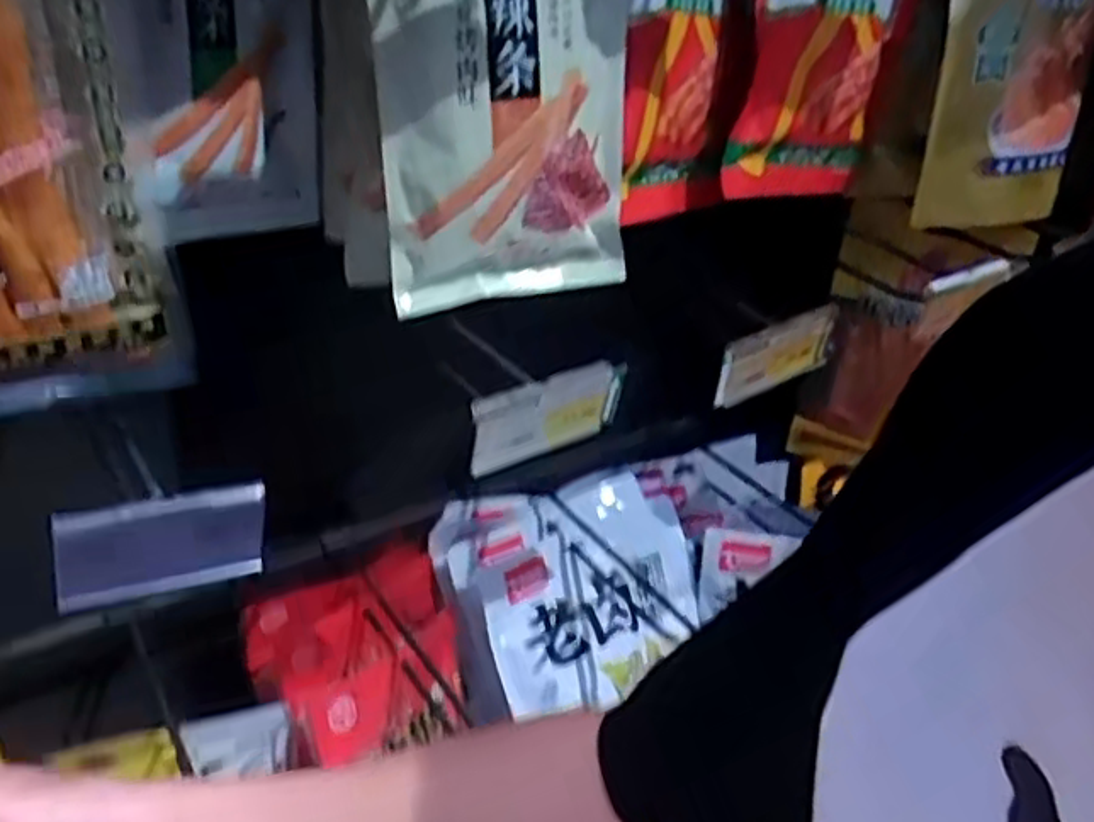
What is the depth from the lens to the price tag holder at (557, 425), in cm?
48.5
